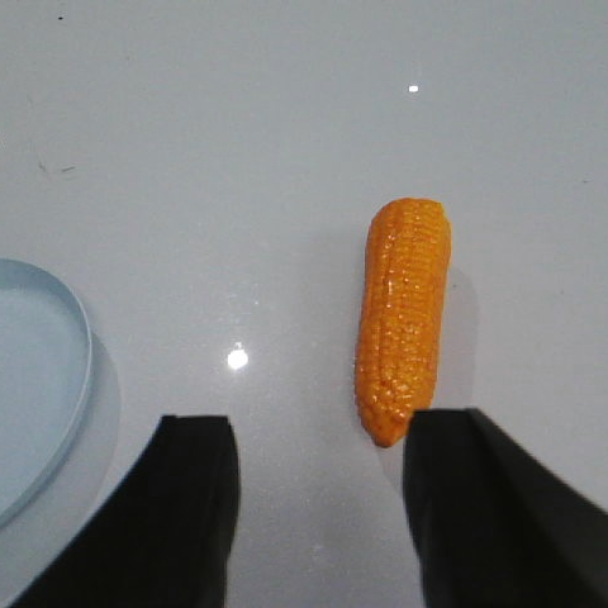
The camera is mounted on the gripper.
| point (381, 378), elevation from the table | 39 mm |
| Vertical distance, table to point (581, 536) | 206 mm |
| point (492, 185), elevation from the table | 0 mm |
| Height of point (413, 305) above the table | 42 mm |
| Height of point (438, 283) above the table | 35 mm |
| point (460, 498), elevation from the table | 197 mm |
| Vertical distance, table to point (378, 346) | 39 mm |
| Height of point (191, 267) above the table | 0 mm |
